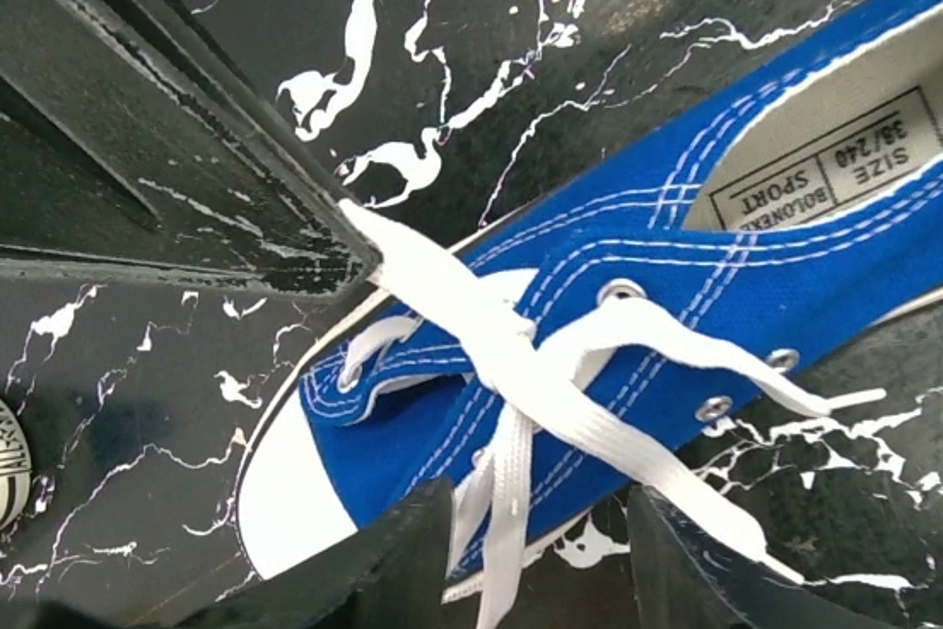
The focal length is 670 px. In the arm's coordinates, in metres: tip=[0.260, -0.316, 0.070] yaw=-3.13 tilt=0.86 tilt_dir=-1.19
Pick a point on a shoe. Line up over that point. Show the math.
Shoe: at (901, 156)
Spot straight below the gripper: (540, 501)
Gap right in the image ≈ 0.071 m
Gap up in the image ≈ 0.079 m
Image right, in the arm's axes = (cos(yaw), sin(yaw)) = (cos(-3.13), sin(-3.13)) = (-1.000, -0.012)
Image up, in the arm's axes = (-sin(yaw), cos(yaw)) = (0.012, -1.000)
Move = gap right × image right + gap up × image up = 0.071 × (-1.000, -0.012) + 0.079 × (0.012, -1.000) = (-0.070, -0.080) m
Target = tip + move = (0.260, -0.316) + (-0.070, -0.080) = (0.190, -0.396) m
Distance to move = √((-0.070)² + (-0.080)²) = 0.106 m
Lined up already (within 0.02 m)? 0.106 ≥ 0.02, so no
